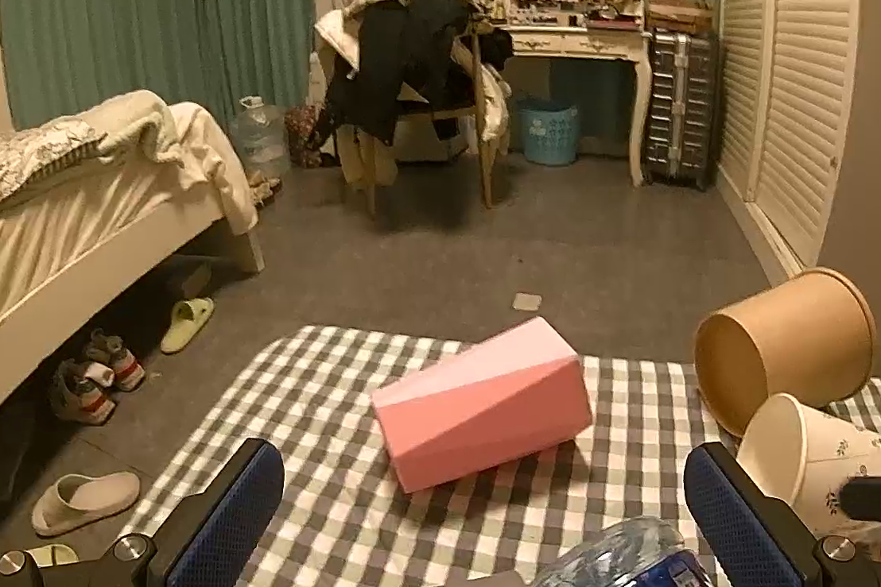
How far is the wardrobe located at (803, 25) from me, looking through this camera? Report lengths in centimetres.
106.2 centimetres.
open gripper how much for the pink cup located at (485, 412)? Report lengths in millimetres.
58 millimetres.
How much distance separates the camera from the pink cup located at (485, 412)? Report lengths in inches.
8.4 inches.
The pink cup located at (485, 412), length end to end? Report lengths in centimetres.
9.6 centimetres.
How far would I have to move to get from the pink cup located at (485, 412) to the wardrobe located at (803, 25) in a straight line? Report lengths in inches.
61.5 inches.
